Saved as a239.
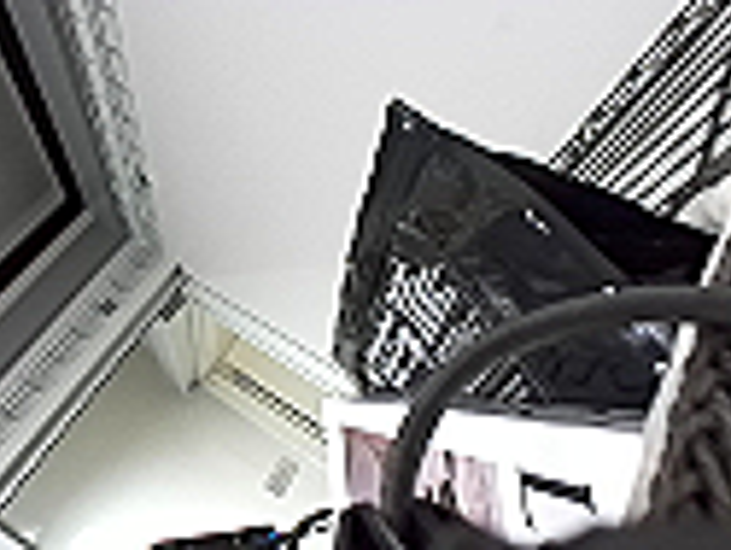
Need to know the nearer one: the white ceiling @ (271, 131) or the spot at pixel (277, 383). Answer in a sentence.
The nearer one is the white ceiling @ (271, 131).
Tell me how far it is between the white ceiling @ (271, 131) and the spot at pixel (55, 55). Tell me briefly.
About 50 cm apart.
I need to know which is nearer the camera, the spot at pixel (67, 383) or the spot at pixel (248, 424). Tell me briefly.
The spot at pixel (67, 383), by the look of it.
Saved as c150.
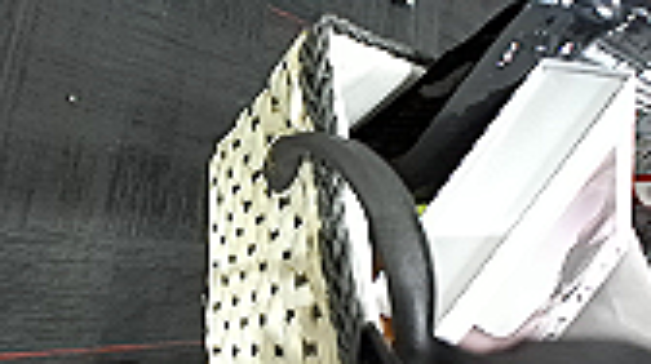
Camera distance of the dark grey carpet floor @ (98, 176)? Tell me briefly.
Depth: 62 cm.
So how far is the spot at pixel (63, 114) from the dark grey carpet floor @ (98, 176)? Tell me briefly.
Close to 12 cm.
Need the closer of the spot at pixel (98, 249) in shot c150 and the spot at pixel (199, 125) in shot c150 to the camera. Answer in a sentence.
It's the spot at pixel (98, 249) in shot c150.
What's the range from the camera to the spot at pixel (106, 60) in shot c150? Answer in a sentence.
It's roughly 64 cm from the lens.
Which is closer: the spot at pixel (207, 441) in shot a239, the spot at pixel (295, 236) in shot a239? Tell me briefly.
The spot at pixel (295, 236) in shot a239, I think.
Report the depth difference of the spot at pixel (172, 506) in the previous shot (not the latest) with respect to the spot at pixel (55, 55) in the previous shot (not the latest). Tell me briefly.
Roughly 145 cm farther from the camera.
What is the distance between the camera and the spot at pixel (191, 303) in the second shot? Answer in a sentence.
It's about 68 cm away.
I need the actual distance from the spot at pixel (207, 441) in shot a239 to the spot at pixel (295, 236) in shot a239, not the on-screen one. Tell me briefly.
Roughly 185 cm in a straight line.
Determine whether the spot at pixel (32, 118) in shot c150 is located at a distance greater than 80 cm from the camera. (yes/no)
no
